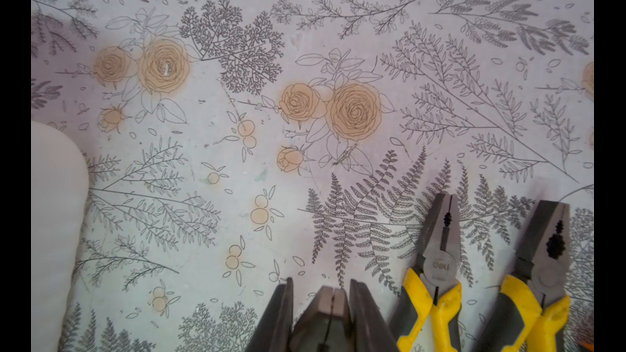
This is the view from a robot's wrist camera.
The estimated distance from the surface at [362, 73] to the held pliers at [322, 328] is 15.1 centimeters.
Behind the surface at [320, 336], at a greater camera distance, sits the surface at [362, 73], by 9.4 centimeters.
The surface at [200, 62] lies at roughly 17.0 centimeters from the camera.
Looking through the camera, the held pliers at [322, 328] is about 7.0 centimeters away.
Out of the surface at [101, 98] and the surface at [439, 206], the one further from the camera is the surface at [101, 98].
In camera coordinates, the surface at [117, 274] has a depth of 17.2 centimeters.
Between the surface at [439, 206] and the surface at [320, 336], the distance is 11.4 centimeters.
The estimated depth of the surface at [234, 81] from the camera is 16.8 centimeters.
